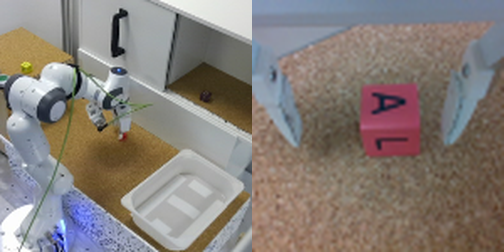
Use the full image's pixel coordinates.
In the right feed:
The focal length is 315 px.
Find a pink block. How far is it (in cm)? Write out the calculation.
Location: (382, 121)
Opposite edges: (390, 85), (390, 154)
Size in pixels = 154 - 85 = 69 px
Actual size ≈ 4.4 cm
Depth = focal length · actual size / size in pixels = 315 · 4.4 / 69 = 20.1 cm
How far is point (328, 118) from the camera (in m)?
0.234
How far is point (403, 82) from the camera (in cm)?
25.2
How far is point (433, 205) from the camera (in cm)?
18.9
